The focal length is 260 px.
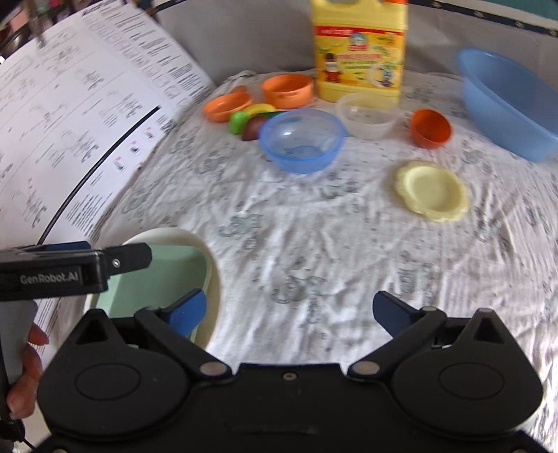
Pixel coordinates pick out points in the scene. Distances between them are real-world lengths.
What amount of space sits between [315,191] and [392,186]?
9.4cm

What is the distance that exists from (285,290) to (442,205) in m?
0.21

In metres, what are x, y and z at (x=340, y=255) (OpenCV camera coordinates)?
(0.050, 0.025, 0.250)

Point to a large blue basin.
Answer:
[509, 101]

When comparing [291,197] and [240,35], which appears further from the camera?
[240,35]

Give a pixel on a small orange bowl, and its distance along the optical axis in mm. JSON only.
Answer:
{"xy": [431, 127], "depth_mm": 321}

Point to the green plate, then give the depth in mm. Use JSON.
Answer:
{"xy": [157, 268], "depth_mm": 260}

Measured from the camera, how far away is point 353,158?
0.33 m

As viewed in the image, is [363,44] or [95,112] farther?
[95,112]

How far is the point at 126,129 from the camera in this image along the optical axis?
1.364ft

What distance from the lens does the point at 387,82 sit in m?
0.35

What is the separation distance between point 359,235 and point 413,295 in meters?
0.08

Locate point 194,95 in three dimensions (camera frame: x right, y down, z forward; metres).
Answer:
(-0.239, -0.340, 0.561)

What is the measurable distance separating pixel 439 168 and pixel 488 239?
11.6 cm

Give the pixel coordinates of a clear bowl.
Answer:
[368,115]

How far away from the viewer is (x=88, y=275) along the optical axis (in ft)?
0.32

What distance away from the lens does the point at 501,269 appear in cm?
20.8

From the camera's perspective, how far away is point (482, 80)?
0.36 meters

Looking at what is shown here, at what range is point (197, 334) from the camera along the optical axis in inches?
7.94

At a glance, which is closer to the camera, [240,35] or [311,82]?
[311,82]

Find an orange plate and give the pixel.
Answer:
(228,106)

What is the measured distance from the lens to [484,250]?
226mm

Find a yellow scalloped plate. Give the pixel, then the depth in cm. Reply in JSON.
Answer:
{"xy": [431, 190], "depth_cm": 28.2}
